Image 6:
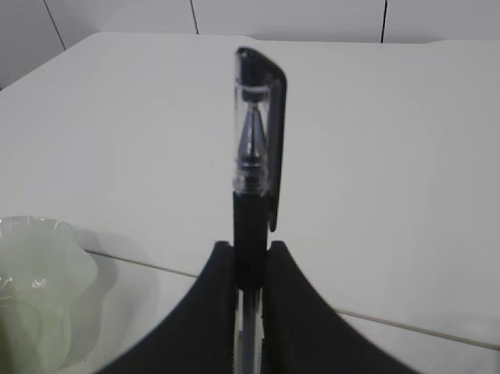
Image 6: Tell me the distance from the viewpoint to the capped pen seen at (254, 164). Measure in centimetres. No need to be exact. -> 10 cm.
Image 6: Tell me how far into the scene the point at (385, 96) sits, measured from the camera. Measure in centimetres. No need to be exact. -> 58 cm.
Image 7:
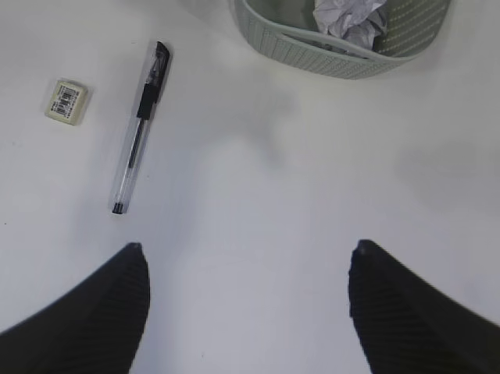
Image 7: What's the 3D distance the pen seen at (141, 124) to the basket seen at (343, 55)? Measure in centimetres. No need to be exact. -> 17 cm.
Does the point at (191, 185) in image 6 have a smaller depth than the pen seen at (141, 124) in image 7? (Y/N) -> N.
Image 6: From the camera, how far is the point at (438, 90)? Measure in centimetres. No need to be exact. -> 58 cm.
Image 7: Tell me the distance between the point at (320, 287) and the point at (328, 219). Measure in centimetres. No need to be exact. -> 6 cm.
